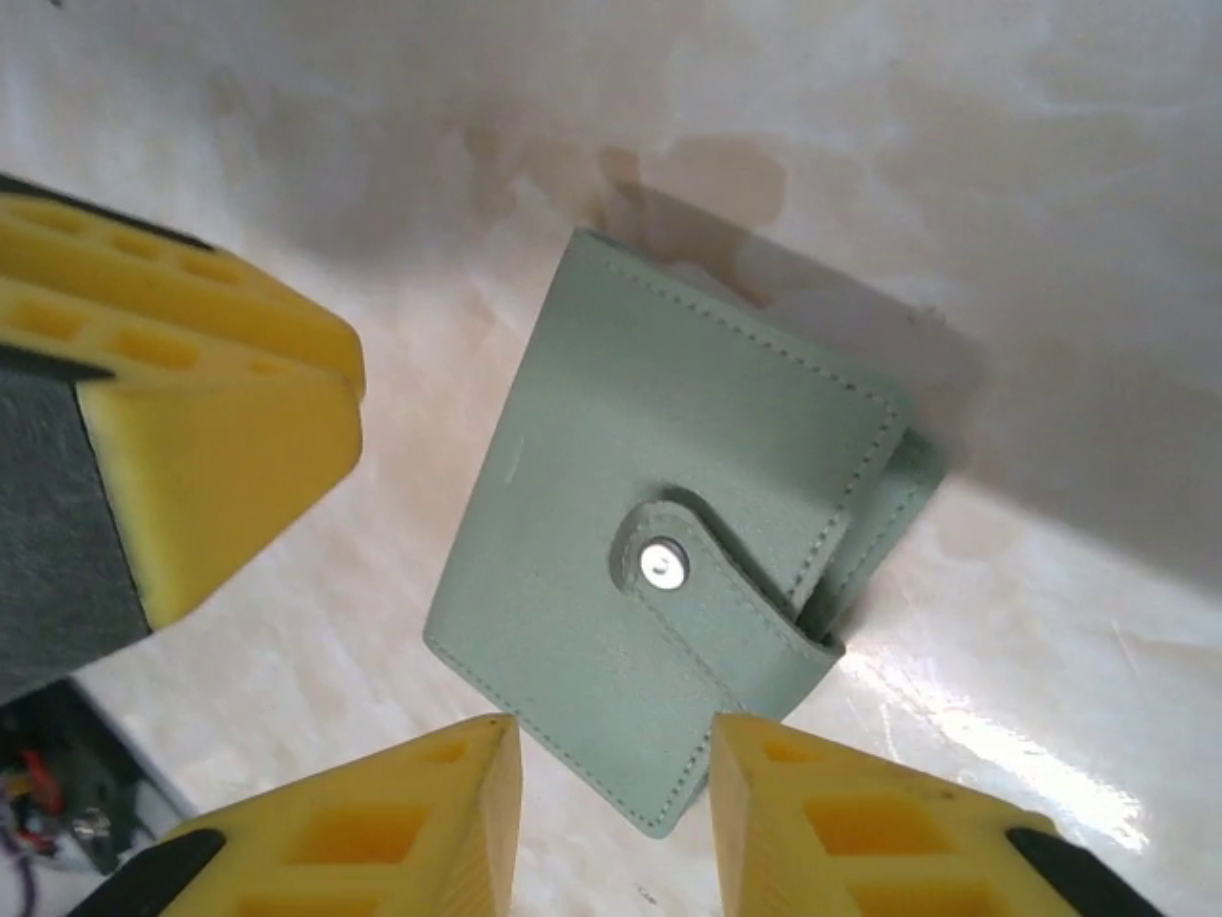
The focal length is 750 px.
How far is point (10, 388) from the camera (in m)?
0.08
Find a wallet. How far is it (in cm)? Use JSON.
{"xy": [631, 476], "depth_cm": 14.3}
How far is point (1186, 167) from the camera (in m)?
0.10
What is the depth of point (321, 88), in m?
0.19
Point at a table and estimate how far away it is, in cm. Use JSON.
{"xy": [1070, 172], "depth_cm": 11.1}
